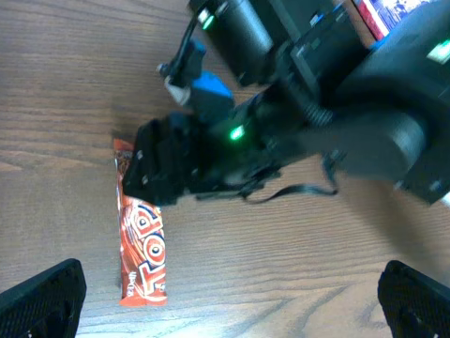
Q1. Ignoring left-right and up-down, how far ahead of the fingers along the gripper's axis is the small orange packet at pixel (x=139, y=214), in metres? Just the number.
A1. 0.198

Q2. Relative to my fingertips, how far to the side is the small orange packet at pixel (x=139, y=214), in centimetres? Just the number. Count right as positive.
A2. -9.7

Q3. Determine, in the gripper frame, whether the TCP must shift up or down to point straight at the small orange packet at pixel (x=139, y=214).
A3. down

